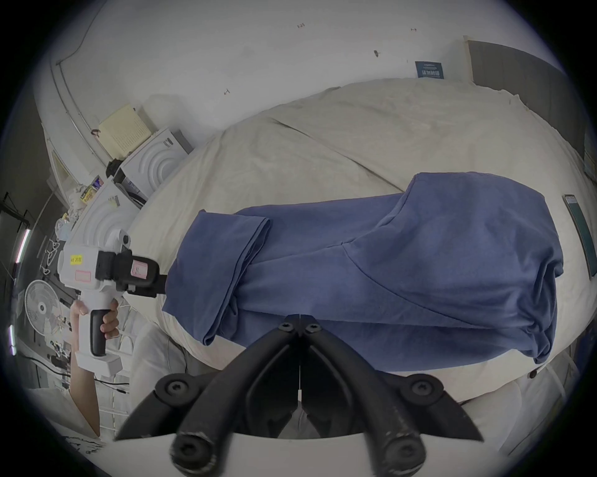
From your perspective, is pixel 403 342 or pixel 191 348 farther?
pixel 191 348

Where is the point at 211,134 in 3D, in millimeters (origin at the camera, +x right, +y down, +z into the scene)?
(-718, -867, 1183)

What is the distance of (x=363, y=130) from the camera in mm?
295

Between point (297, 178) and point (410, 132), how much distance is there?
231mm

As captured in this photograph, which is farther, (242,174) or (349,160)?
(242,174)

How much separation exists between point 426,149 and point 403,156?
1.88 inches

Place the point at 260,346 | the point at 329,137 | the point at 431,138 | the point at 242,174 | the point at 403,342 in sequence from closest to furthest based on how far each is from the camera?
the point at 260,346
the point at 403,342
the point at 431,138
the point at 329,137
the point at 242,174

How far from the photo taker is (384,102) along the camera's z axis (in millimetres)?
356

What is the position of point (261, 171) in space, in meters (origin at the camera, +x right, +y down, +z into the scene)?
(-0.075, -0.137, 0.338)

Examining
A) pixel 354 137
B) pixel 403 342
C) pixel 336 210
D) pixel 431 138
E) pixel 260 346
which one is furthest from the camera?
pixel 354 137

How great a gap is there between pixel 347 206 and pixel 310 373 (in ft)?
0.517

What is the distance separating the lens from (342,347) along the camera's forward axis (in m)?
0.065

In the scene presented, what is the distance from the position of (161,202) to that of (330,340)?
0.829m

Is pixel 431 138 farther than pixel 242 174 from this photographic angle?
No

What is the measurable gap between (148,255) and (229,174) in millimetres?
317

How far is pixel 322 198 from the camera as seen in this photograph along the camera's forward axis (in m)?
0.232

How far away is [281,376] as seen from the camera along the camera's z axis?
0.214 feet

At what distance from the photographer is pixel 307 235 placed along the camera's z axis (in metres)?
0.184

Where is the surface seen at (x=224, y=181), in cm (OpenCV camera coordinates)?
(-17.9, -13.8, 38.6)

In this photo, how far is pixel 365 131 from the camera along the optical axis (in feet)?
0.951

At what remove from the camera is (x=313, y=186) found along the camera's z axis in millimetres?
251

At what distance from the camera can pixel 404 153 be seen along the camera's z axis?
0.718ft

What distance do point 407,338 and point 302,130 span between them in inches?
17.74
